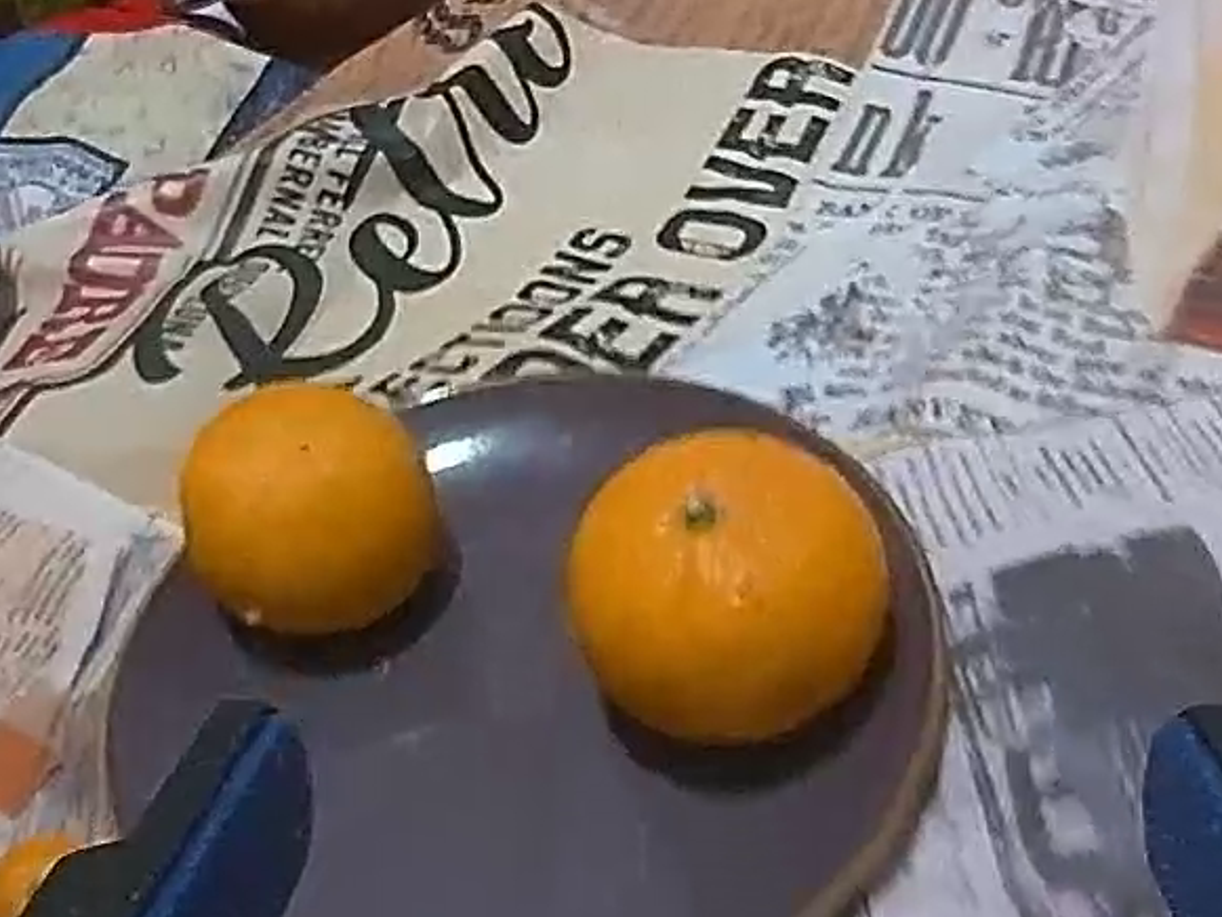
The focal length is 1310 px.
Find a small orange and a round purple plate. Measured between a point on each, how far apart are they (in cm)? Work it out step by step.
Small orange: pixel (728, 564), depth ≈ 25.3 cm
Round purple plate: pixel (528, 878), depth ≈ 25.5 cm
Offset in the image plane ≈ 7.8 cm
Depth offset = 25.5 - 25.3 = 0.2 cm
Straight-line distance = sqrt(offset in the image plane^2 + depth offset^2) = sqrt(7.8^2 + 0.2^2) = 7.8 cm
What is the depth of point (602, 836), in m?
0.262
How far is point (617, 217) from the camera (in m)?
0.500
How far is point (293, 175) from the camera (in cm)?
50.3
